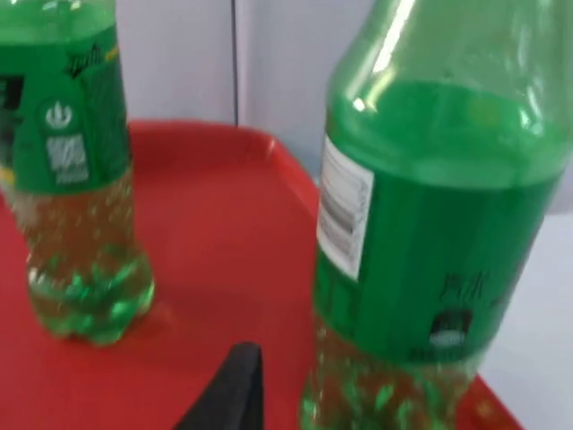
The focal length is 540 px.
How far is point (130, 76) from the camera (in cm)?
44.3
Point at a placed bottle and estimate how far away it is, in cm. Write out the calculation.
Pixel: (430, 233)
Edges: (319, 204), (541, 224)
Apparent size = √((541 - 319)² + (224 - 204)²) = 223 px
Actual size ≈ 5.8 cm
Distance = focal length × actual size / apparent size = 540 × 5.8 / 223 = 14.0 cm
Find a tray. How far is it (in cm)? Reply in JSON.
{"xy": [225, 225], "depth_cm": 36.7}
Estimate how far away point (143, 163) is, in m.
0.41
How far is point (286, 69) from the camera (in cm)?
41.1
